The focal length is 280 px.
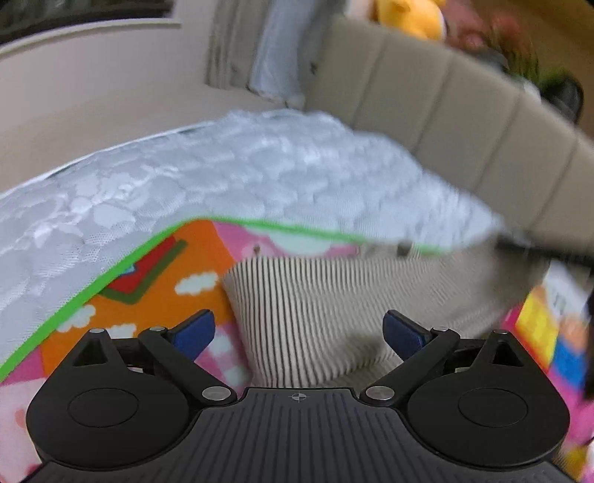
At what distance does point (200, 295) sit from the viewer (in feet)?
0.683

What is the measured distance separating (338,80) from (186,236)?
633 millimetres

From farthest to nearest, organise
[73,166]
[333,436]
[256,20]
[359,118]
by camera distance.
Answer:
[256,20] > [359,118] > [73,166] > [333,436]

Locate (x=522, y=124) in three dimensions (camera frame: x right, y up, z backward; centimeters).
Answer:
(51.0, 27.5, -43.1)

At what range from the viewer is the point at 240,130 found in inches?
18.14

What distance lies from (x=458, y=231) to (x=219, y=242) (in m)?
0.388

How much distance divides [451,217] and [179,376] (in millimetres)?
509

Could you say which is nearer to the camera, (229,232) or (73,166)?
(229,232)

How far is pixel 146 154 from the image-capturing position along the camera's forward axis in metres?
0.344

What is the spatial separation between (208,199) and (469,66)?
2.096ft

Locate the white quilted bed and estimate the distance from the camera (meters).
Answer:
(223, 174), 0.358 meters

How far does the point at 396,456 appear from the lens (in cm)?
3.8

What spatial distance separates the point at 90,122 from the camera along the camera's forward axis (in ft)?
2.151

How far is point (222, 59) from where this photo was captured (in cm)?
110.4

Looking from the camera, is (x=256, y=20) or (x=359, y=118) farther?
(x=256, y=20)

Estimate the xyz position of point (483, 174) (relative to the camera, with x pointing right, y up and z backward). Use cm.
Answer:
(43.8, 16.9, -53.5)

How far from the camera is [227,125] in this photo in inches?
18.44

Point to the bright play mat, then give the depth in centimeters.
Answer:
[149, 282], 20.1 centimeters

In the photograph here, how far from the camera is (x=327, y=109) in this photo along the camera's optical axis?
70.5 centimetres
